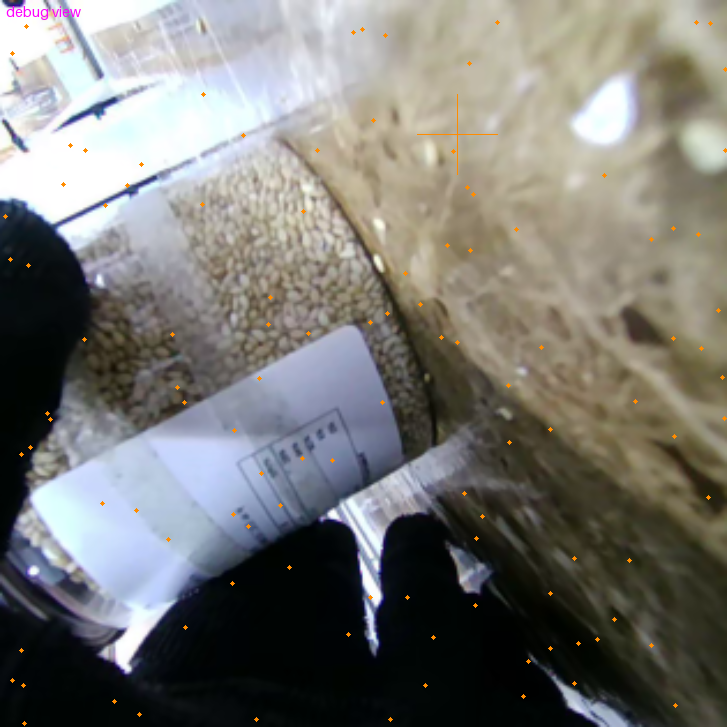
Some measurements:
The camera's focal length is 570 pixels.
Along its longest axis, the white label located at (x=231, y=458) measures 0.061 m.
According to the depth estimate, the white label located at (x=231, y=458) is 0.095 m from the camera.
